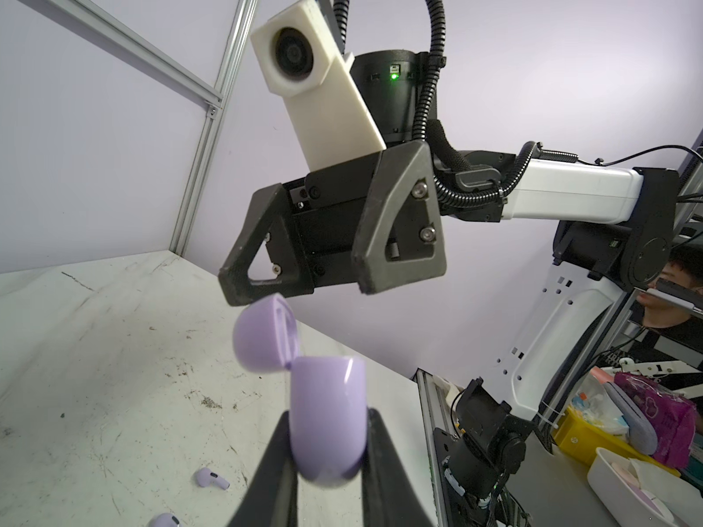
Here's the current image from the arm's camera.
[request] Looking at this photo, would you say point (548, 203) is nearer to the camera than point (479, 67)? (yes/no)
[reply] Yes
[request] Of point (72, 98) and point (652, 196), is the latter farther from the camera? (yes/no)
[reply] No
[request] Taking depth into account, what's the distance between point (548, 203) and point (539, 508)? Roughly is fine.
[reply] 480 mm
